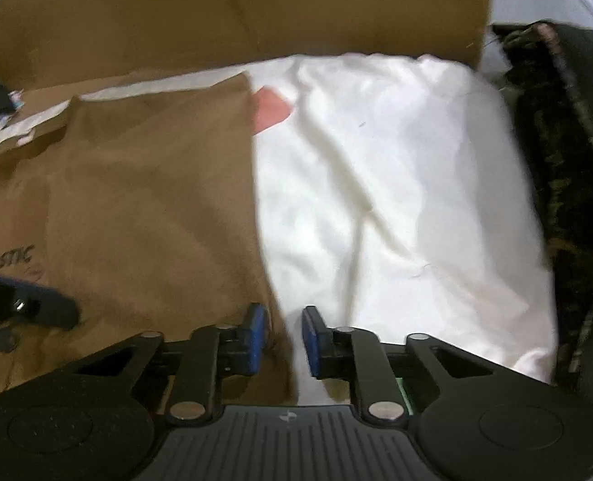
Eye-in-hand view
Q1. What's the additional depth of pixel (242, 119) compared with pixel (474, 202)? Tell me briefly.
A1. by 6.0 cm

Q2. I'd like to know which is nearer the camera: pixel (196, 80) or pixel (238, 162). Tell me briefly.
A2. Pretty sure it's pixel (238, 162).

Q3. How far away does pixel (498, 171) sit from the point where this was shot? Tell me briefly.
A3. Looks like 19.0 cm.

Q4. How much further away from here is pixel (68, 146) than pixel (223, 315)? Tell me briefly.
A4. My estimate is 11.6 cm.

Q5. Pixel (238, 162) is how far from pixel (68, 146)? Tell me briefly.
A5. That's roughly 20.0 cm.

